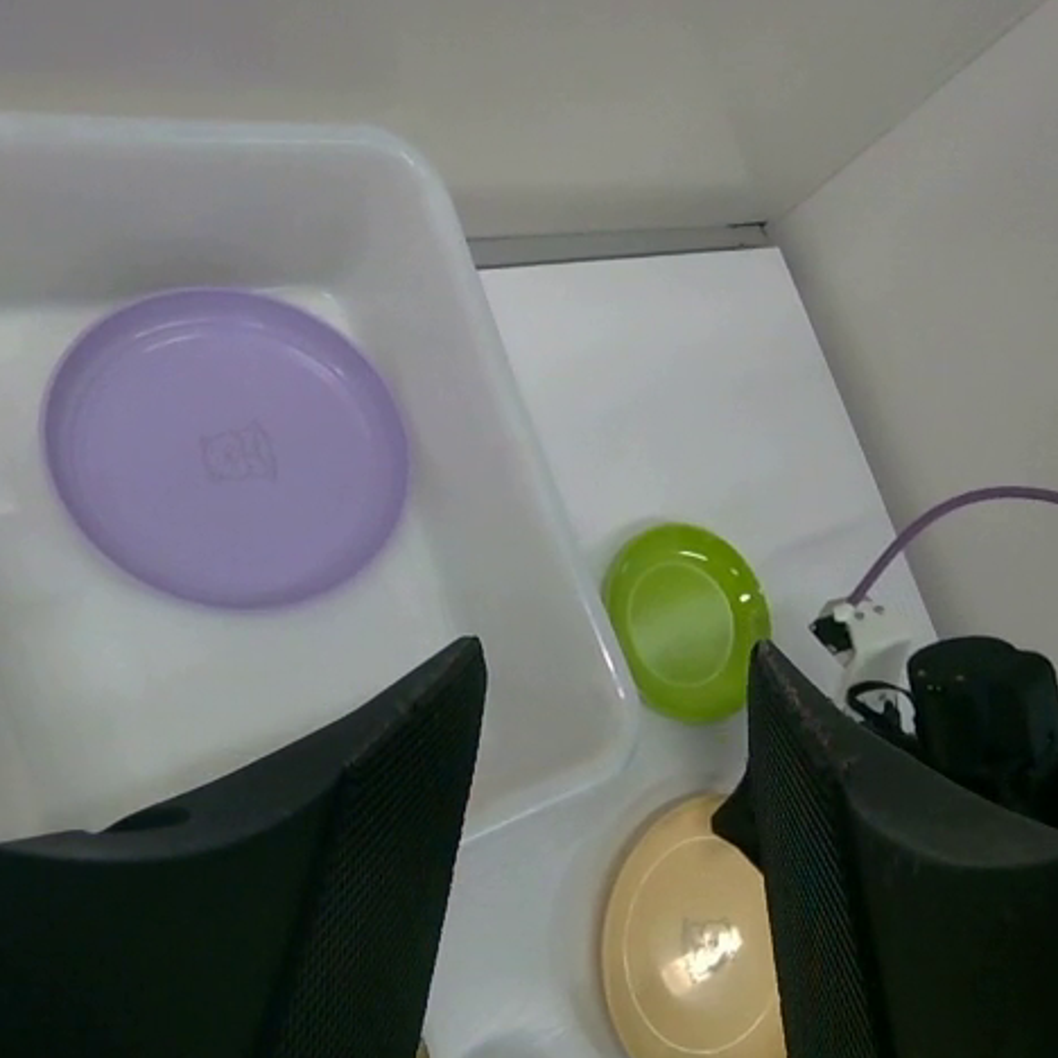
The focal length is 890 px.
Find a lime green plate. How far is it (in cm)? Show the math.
Location: (683, 597)
Opposite edges: (654, 527), (730, 713)
Apparent size = sqrt((730 - 654)**2 + (713 - 527)**2) = 201 px
True size ~ 15.2 cm
Depth = focal length * true size / apparent size = 890 * 15.2 / 201 = 67.3 cm
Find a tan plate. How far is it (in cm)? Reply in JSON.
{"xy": [688, 975], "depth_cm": 60.8}
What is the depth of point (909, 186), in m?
0.773
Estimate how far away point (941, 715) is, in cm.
45.6
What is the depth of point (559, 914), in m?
0.569
